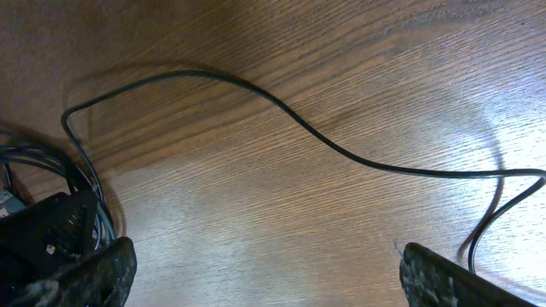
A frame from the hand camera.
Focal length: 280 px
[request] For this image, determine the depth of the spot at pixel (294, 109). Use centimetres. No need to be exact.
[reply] 18 centimetres
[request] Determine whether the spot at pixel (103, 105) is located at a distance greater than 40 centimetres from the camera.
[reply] No
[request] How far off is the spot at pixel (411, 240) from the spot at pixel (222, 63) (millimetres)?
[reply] 186 millimetres
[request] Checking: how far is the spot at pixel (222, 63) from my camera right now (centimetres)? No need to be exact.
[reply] 18 centimetres
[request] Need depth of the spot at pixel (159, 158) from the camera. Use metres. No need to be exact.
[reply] 0.22 metres
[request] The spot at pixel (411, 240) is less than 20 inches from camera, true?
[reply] Yes
